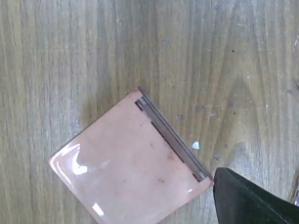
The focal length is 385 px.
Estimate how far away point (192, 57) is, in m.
0.206
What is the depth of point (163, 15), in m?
0.204
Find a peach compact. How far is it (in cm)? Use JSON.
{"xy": [125, 183], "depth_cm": 21.3}
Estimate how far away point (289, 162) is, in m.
0.209
